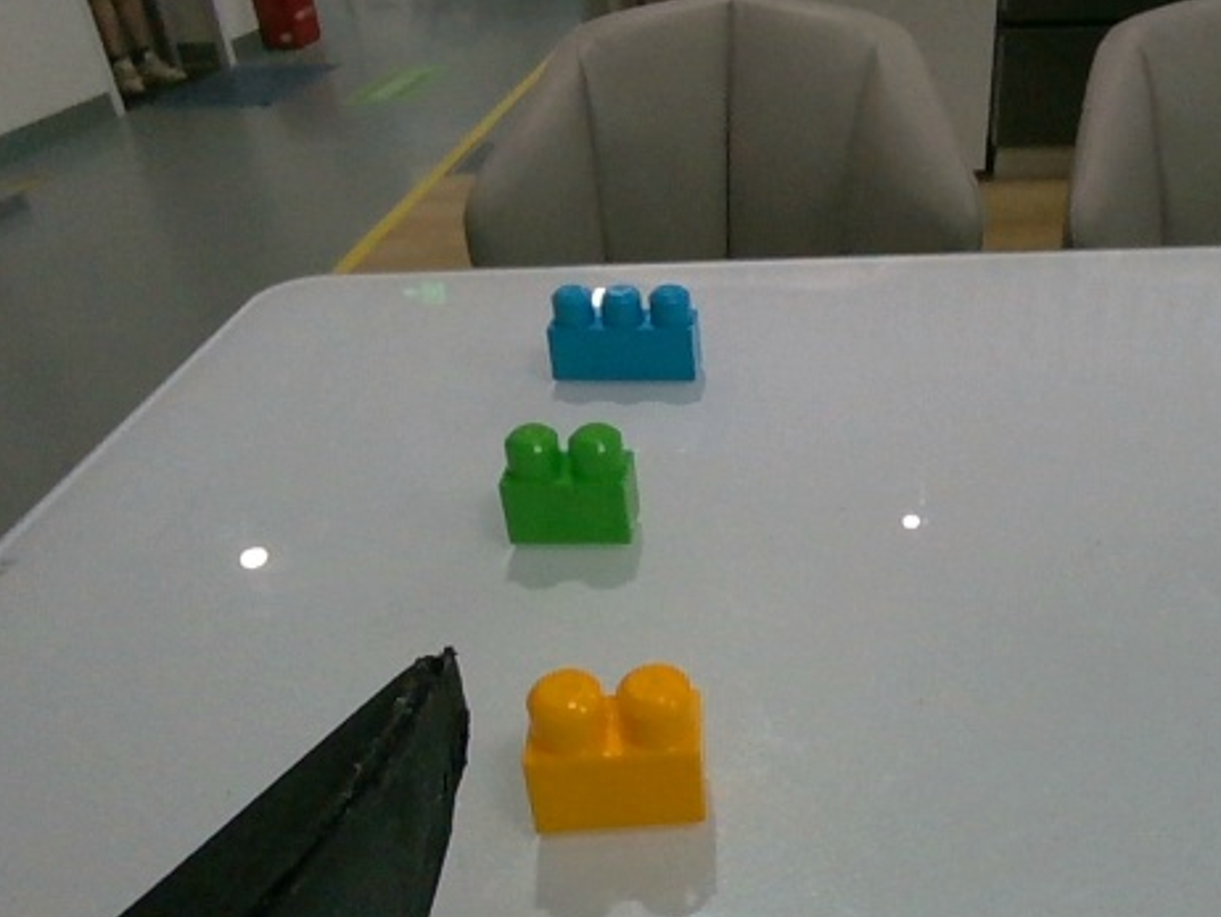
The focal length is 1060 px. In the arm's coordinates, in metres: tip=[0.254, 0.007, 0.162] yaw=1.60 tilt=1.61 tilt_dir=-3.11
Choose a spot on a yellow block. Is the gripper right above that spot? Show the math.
Yellow block: pixel (614, 749)
Spot straight below the gripper: below the picture
Error right in the picture ≈ -0.058 m
Error up in the picture ≈ 0.197 m
Picture right, in the arm's axes = (cos(yaw), sin(yaw)) = (cos(1.60), sin(1.60)) = (-0.029, 1.000)
Picture up, in the arm's axes = (-sin(yaw), cos(yaw)) = (-1.000, -0.029)
Move = error right · picture right + error up · picture up = -0.058 · (-0.029, 1.000) + 0.197 · (-1.000, -0.029) = (-0.195, -0.064) m
Target = tip + move = (0.254, 0.007) + (-0.195, -0.064) = (0.059, -0.057) m
Distance to move = √((-0.195)² + (-0.064)²) = 0.205 m
Lined up (within 0.02 m)? 0.205 ≥ 0.02, so no
